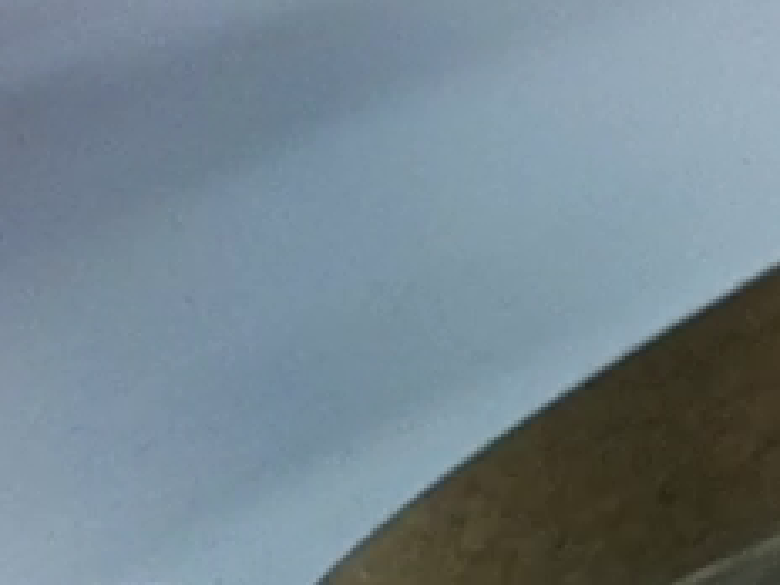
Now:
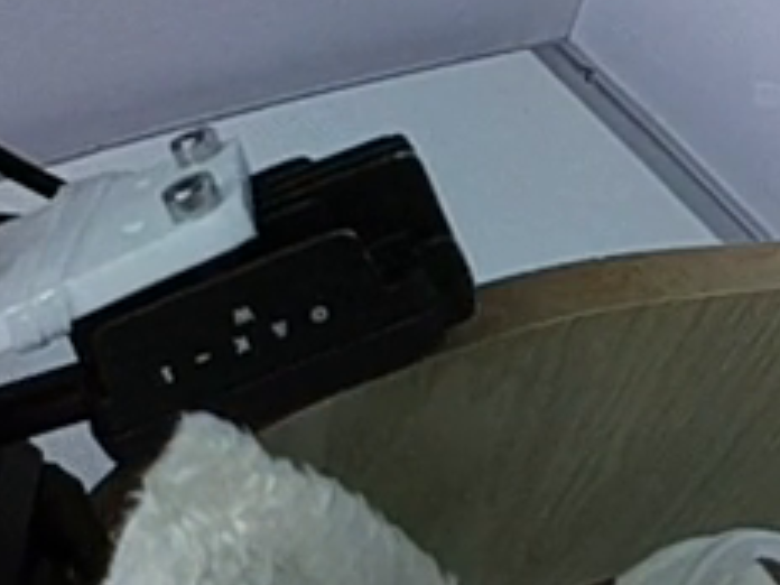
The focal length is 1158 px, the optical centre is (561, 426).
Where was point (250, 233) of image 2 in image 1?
moved
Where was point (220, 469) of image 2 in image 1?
moved
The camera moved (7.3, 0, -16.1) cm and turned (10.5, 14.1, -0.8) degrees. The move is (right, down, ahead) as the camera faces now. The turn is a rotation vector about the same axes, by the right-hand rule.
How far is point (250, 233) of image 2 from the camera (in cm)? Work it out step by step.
Same point in image 1: it moved, so can't triangulate
Depth by eye ≈ 13.3 cm
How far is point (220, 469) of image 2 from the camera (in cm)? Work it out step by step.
Same point in image 1: it moved, so can't triangulate
Depth by eye ≈ 8.2 cm
